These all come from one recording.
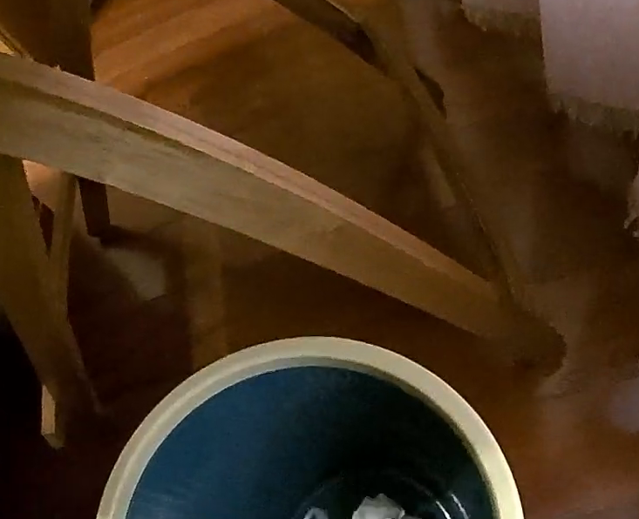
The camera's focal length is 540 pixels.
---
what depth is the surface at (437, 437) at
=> Roughly 28.5 cm from the viewpoint.
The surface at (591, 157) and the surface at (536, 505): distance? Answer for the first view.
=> About 40.1 cm.
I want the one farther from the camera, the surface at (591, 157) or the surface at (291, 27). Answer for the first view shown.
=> Probably the surface at (291, 27).
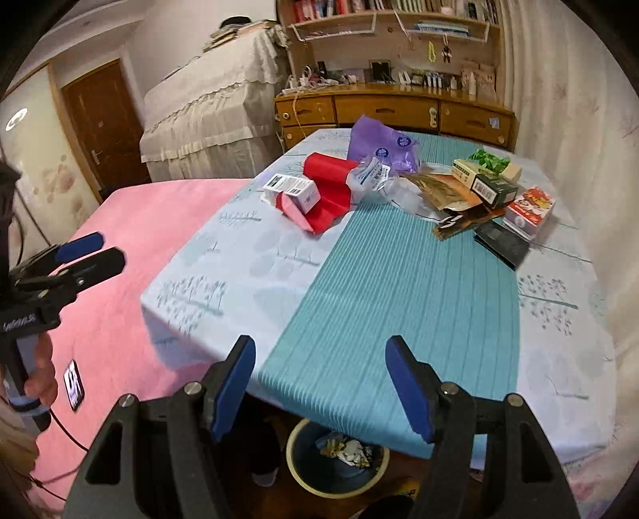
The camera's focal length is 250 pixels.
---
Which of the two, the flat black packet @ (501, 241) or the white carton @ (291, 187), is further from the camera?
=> That's the white carton.
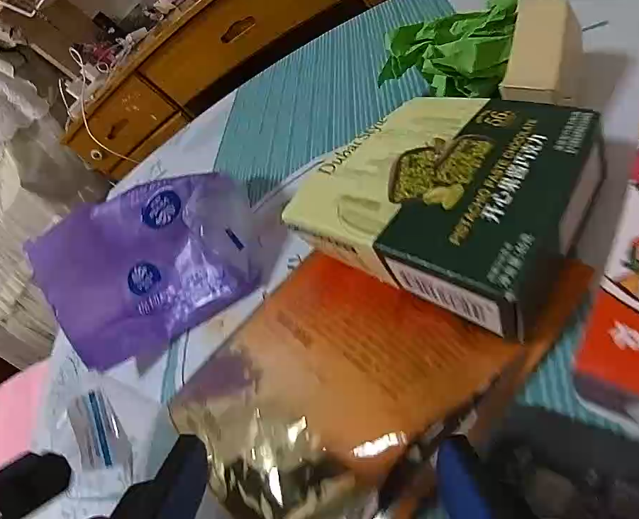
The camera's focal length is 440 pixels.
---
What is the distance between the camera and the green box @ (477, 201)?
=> 12.3 cm, roughly.
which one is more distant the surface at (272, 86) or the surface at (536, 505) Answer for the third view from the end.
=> The surface at (272, 86) lies farther out.
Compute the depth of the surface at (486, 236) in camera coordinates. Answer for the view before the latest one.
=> Around 25.3 cm.
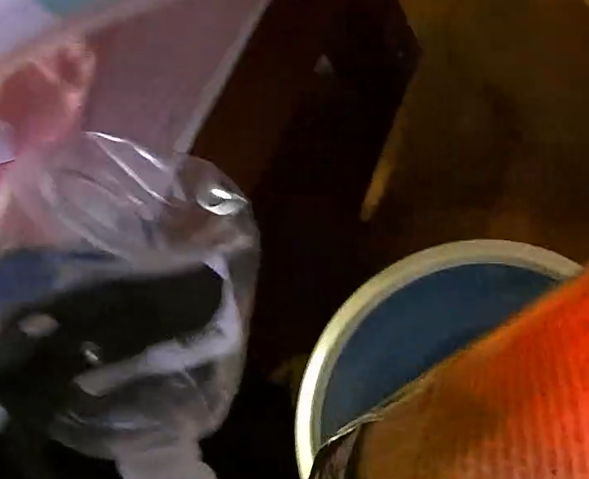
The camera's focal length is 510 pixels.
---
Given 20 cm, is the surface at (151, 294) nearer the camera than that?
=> yes
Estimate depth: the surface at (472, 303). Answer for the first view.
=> Approximately 35.8 cm.
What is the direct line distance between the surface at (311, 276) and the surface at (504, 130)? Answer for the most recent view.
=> 32.7 cm or so.
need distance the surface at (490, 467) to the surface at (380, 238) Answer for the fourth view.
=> Estimated: 55.8 cm.
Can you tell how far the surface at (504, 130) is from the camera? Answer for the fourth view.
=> Looks like 63.5 cm.
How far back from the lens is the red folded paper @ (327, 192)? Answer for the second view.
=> It's 33.2 cm away.
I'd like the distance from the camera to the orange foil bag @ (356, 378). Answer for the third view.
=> The depth is 12.7 cm.
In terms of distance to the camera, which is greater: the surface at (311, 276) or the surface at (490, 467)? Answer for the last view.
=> The surface at (311, 276) lies farther out.
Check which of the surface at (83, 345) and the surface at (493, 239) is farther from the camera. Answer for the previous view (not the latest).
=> Looks like the surface at (83, 345).
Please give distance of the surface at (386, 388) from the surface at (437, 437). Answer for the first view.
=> Just about 4.1 cm.
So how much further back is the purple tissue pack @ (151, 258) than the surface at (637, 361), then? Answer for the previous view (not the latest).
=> Estimated 16.6 cm.
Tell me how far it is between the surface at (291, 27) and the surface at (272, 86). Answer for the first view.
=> ~16.5 cm
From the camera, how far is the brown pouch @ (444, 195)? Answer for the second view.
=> The brown pouch @ (444, 195) sits about 27.3 cm away.
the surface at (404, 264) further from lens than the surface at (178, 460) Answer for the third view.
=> yes
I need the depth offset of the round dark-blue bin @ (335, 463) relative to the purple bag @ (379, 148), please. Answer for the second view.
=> I'd say 20.4 cm.
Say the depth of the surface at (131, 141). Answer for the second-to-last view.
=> 100.6 cm.
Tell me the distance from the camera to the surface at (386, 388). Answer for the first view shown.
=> Approximately 28.6 cm.
